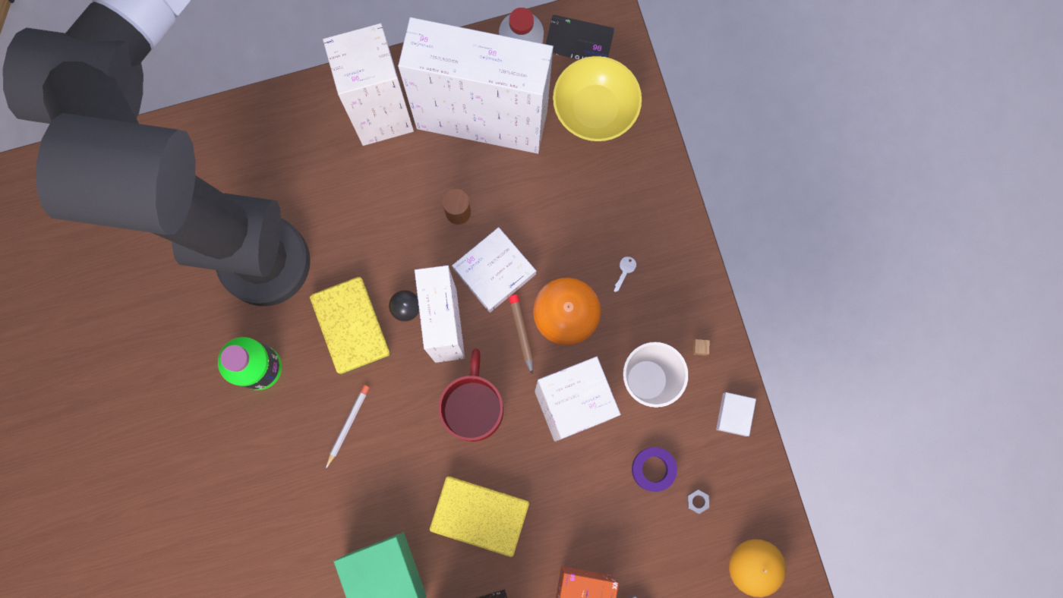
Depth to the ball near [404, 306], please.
1.30 m.

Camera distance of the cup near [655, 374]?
1.33 m.

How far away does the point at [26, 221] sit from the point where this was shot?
1.35 m.

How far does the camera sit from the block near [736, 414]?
1.31 m.

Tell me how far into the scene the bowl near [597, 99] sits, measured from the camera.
1.39 m.

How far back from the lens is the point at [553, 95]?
1.39 m.

